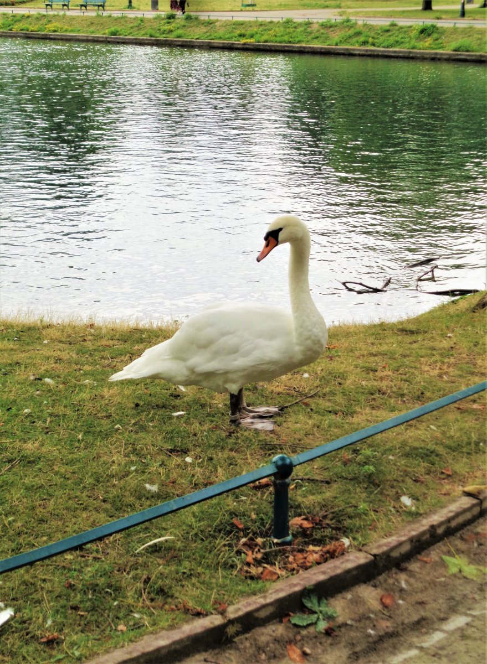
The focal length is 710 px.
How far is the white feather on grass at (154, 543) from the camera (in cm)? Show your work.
Endpoints: (135, 551), (173, 536)
Actual size ~ 25.3 cm
Size in the image = sqrt((173 - 135)**2 + (551 - 536)**2) = 41 px
Distance = focal length * actual size / size in the image = 710 * 25.3 / 41 = 438.1 cm
